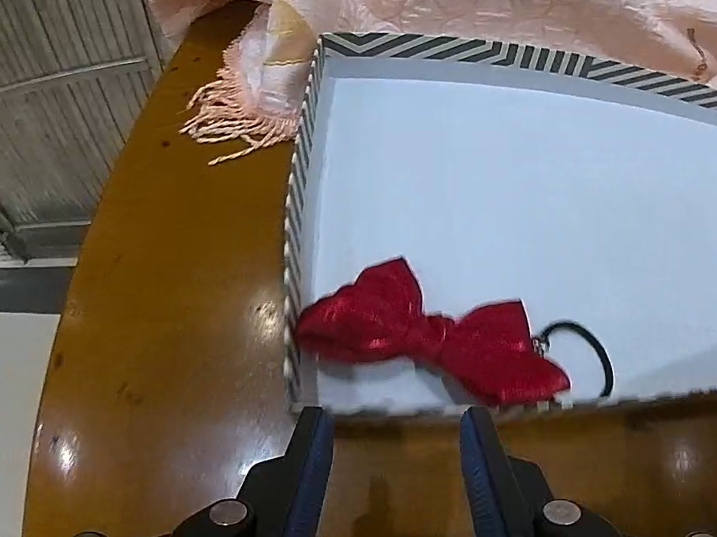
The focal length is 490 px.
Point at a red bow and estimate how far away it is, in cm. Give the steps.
Position in the image: (373, 320)
Edge pixels: (325, 297), (548, 359)
Size in the image = √((548 − 325)² + (359 − 297)²) = 231 px
Actual size ≈ 9.6 cm
Distance = focal length × actual size ÷ size in the image = 490 × 9.6 ÷ 231 = 20.4 cm
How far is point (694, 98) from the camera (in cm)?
30.0
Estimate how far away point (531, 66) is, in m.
0.289
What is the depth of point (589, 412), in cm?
21.1
